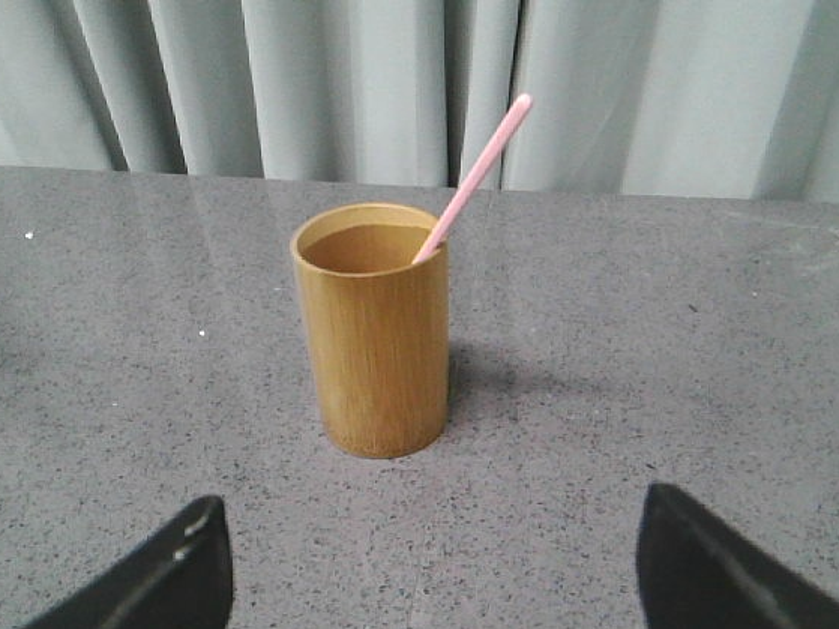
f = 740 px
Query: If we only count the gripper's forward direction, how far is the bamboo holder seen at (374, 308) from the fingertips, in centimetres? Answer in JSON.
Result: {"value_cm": 25.0}
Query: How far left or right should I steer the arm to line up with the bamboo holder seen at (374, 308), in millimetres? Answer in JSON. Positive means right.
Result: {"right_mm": -33}
